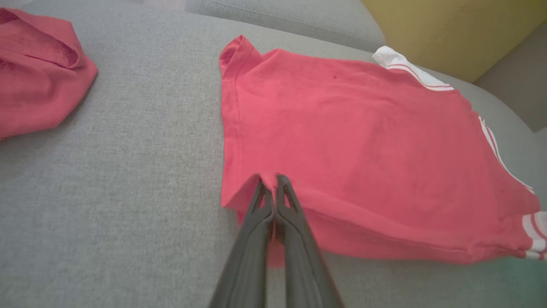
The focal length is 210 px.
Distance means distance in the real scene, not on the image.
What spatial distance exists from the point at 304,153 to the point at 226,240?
10.6 cm

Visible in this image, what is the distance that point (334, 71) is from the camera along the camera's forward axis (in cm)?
29.5

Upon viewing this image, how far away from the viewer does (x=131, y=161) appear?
166mm

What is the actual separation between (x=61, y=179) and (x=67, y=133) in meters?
0.042

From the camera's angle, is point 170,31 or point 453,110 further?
point 453,110

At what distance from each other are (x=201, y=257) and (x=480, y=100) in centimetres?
62.7

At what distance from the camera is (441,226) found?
0.699 feet

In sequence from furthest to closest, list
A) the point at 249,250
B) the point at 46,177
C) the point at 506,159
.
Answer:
the point at 506,159
the point at 46,177
the point at 249,250

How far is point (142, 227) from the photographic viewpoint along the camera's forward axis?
14.8 centimetres

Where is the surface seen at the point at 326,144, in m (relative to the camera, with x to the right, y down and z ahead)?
(0.055, -0.020, 0.218)

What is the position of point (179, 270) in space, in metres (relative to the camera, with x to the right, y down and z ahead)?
(-0.065, 0.074, 0.143)

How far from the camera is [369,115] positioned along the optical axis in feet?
0.846

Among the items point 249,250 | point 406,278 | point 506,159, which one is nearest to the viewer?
point 249,250

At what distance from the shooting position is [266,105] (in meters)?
0.219

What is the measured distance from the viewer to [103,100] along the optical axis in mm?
188

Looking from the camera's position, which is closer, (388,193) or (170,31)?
(388,193)

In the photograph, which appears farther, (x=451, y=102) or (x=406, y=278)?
(x=451, y=102)

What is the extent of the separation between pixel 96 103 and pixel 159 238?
140 millimetres

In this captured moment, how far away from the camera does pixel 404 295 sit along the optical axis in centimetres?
17.9

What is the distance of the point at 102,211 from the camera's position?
14.5 cm

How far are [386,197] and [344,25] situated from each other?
522 millimetres

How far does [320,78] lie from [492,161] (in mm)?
279

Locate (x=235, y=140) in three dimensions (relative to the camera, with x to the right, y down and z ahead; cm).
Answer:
(-3.5, -2.1, 19.1)
